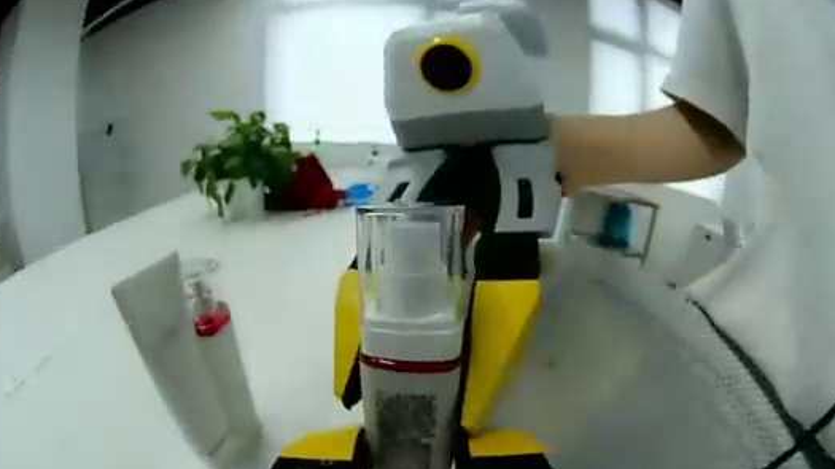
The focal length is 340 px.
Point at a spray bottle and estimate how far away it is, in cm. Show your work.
Pixel: (412, 288)
Endpoints: (360, 367), (460, 365)
Size in the image = √((460 − 360)² + (367 − 365)²) = 100 px
Physical size ≈ 2.8 cm
Distance from the camera = focal length × physical size / size in the image = 340 × 2.8 / 100 = 9.5 cm
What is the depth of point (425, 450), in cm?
9.2
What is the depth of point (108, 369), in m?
0.315
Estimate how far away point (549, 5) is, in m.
1.721
